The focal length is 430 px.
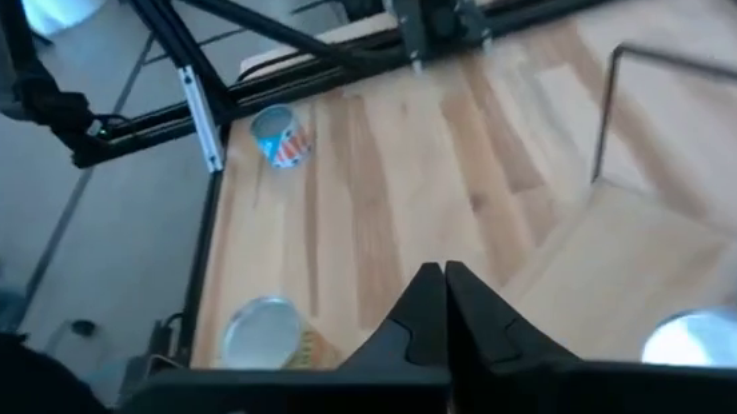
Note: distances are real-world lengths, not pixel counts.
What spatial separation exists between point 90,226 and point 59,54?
237.9 centimetres

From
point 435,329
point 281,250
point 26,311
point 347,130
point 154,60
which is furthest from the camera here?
point 154,60

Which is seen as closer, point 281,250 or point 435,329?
point 435,329

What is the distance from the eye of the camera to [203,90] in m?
0.66

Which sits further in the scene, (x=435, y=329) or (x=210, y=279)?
(x=210, y=279)

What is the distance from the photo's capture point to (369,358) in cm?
6.0

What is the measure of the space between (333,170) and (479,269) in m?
0.24

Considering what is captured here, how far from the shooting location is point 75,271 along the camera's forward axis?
6.520 ft

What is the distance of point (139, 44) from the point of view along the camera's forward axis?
3.40 m

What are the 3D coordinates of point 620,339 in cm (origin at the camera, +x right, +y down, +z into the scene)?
(18.2, 9.6, 30.1)

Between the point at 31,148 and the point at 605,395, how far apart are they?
3602mm

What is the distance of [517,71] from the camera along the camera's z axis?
58.8 centimetres

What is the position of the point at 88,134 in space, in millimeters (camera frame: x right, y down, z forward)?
(-457, -119, 731)

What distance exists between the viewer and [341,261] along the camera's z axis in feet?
1.56

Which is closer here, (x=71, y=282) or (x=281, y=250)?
(x=281, y=250)

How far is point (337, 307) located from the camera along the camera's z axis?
44.1 centimetres

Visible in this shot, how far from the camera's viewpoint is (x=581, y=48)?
22.77 inches

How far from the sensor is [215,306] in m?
0.49

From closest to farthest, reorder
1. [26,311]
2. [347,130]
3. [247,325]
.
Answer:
[247,325] < [347,130] < [26,311]

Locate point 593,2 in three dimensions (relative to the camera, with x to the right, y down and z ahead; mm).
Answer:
(337, -307, 630)

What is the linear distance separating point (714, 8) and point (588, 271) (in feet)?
1.56

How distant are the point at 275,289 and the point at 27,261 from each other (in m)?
2.27

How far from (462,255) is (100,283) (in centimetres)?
191.4
